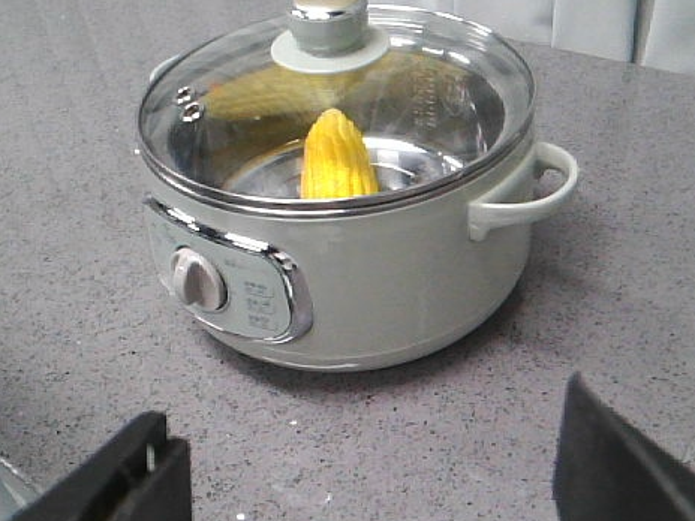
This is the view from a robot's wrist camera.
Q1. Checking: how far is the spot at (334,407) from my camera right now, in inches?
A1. Approximately 17.2 in.

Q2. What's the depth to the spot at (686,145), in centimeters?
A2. 61.8 cm from the camera.

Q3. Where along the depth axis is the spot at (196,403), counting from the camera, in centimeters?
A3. About 45.0 cm.

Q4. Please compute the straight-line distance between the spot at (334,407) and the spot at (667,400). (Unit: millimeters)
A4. That's roughly 191 mm.

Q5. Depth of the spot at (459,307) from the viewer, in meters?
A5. The depth is 0.418 m.

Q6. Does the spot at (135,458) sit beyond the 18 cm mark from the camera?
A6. No.

